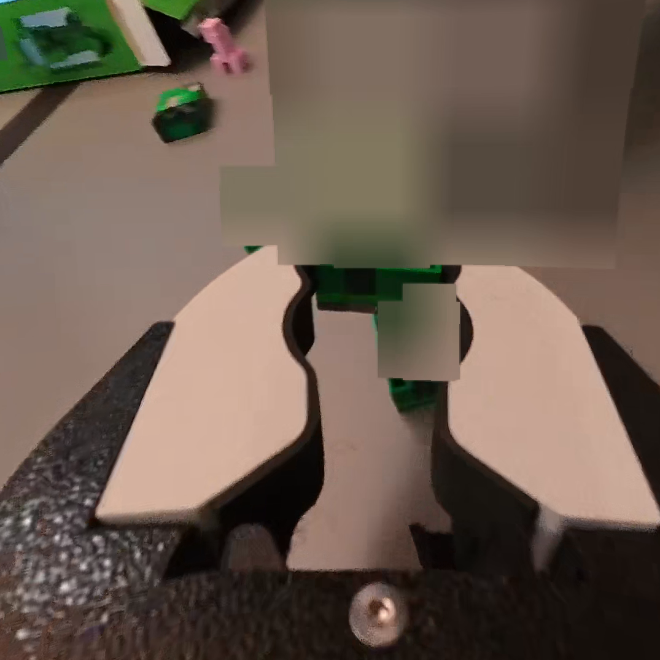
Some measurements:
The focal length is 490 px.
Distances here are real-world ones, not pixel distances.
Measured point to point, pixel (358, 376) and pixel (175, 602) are 5.8 inches apart.
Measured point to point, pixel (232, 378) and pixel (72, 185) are 13.3 inches apart.
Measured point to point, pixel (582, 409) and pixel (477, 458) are 0.8 inches apart.
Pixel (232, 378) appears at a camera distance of 3.3 inches.
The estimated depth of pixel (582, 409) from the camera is 3.0 inches.
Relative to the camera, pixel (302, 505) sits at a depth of 3.2 inches.
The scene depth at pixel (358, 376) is 7.9 inches.
